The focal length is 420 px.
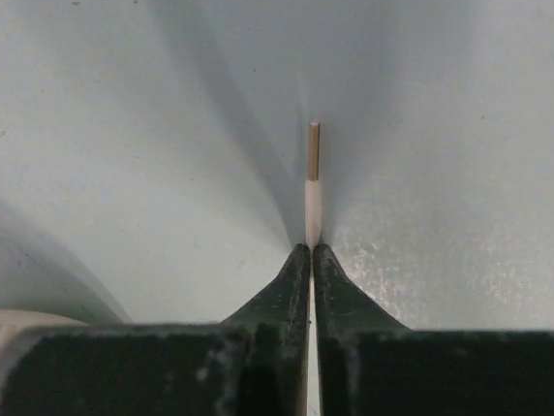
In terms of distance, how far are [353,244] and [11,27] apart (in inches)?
4.71

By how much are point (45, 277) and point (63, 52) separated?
0.097 metres

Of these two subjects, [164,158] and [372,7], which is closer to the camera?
[372,7]

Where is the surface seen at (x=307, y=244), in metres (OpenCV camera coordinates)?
(0.011, 0.013, 0.144)

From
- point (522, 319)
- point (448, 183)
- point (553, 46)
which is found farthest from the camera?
point (522, 319)

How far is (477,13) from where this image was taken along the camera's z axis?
9.8cm

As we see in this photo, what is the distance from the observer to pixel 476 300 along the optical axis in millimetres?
152

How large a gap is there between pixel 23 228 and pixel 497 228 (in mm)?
170

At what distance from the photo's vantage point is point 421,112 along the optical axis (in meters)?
0.114

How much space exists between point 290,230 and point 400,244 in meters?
0.039

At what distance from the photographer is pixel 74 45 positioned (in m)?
0.119

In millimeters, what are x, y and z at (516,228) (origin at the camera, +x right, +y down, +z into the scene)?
(79, 7, 131)

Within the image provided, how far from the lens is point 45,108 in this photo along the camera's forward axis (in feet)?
0.432

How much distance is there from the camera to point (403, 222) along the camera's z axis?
13.6 centimetres

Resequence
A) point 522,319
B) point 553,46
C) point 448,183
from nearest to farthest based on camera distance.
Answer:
point 553,46 < point 448,183 < point 522,319

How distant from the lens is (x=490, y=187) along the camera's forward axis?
124 millimetres

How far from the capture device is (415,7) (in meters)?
0.099

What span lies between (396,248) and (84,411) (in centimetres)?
12.4

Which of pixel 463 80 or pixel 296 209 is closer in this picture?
pixel 463 80

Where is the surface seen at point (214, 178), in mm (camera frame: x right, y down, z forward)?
(-20, -9, 138)

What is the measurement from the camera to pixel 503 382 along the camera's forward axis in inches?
1.19
